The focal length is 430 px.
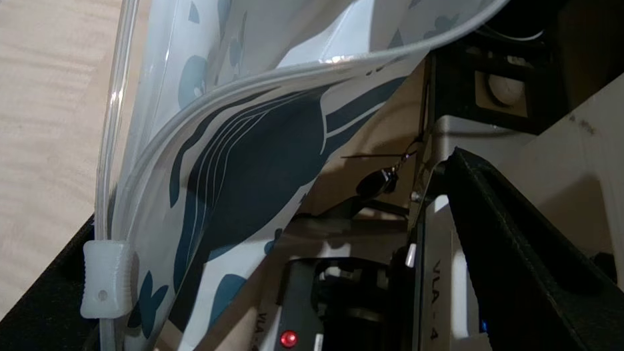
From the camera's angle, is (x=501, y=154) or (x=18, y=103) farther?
(x=501, y=154)

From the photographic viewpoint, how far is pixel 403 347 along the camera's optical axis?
38.3cm

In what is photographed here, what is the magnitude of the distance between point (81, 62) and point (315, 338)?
0.591 metres

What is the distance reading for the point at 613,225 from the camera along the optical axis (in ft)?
0.637

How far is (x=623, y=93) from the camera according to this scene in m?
0.206

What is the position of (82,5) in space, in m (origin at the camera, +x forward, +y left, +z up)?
(0.274, 0.153, 0.113)

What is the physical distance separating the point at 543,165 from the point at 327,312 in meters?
0.602

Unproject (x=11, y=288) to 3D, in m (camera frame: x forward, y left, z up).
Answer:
(0.195, 0.143, -0.054)

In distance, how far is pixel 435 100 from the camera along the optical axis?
0.444m

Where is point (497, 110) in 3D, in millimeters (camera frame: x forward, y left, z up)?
(460, -188, 66)

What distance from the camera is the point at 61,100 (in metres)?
0.241

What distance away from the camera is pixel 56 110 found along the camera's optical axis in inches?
9.38

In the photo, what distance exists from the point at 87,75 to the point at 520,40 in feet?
1.442

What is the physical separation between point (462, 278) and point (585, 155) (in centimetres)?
13.9

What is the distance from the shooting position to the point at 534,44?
49.1 cm

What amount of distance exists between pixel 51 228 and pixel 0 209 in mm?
27

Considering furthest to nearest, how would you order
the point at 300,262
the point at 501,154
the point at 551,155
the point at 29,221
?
the point at 300,262 > the point at 501,154 > the point at 551,155 > the point at 29,221

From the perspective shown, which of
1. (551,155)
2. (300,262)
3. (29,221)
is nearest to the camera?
(29,221)

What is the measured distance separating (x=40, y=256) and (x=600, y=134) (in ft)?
0.906

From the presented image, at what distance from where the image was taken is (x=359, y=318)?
0.789 meters

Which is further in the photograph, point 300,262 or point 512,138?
point 300,262

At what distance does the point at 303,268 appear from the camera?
0.760m

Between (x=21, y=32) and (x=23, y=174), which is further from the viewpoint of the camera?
(x=21, y=32)
